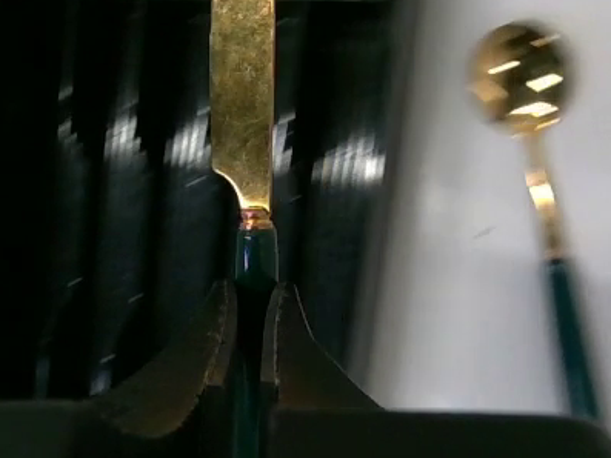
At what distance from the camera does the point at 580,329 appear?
Approximately 26.1 cm
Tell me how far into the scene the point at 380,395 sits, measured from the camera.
Approximately 30.0 cm
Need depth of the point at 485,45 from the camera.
Approximately 27.1 cm
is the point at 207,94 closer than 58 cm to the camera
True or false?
True
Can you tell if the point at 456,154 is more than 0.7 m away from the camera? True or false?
False
